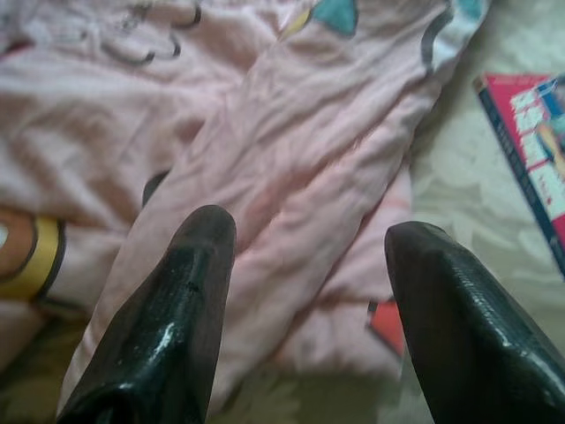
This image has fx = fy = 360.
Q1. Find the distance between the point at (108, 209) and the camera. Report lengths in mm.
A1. 199

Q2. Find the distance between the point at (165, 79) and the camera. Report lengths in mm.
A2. 245

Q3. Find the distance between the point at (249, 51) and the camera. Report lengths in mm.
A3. 266

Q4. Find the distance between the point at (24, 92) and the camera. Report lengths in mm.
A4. 198

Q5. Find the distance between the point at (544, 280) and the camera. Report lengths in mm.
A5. 249

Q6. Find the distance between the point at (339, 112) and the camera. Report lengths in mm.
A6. 225

